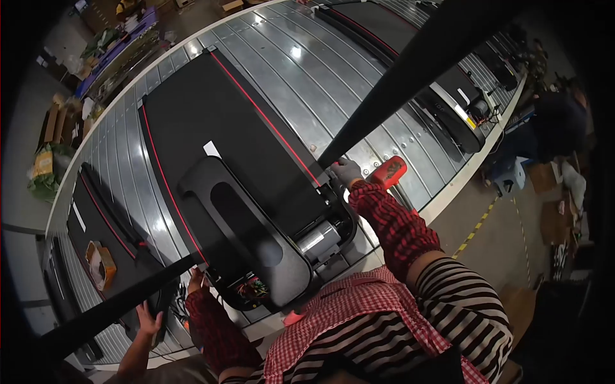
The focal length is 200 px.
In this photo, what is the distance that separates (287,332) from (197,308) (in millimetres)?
279

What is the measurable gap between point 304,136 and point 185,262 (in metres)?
0.575

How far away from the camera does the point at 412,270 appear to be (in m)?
0.272

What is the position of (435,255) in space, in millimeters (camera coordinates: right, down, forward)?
(215, 97, 257)

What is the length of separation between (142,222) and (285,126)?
2.314ft

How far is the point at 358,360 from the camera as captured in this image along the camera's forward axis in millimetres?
160

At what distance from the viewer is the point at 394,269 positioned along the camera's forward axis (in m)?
0.321

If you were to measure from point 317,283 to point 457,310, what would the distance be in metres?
0.496

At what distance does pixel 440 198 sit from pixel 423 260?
1.665ft

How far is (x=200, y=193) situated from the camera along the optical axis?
51.5 centimetres

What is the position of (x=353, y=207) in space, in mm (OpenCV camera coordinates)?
(123, 27, 461)

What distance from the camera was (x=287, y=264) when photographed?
1.573 feet

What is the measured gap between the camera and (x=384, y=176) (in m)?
0.571

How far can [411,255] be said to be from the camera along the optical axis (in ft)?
0.948

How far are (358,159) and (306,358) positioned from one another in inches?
23.81

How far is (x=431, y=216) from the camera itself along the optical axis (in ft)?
2.052

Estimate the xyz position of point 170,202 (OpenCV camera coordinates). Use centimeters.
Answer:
(-44.4, 2.3, 55.2)

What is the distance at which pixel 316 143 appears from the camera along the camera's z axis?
0.661 m
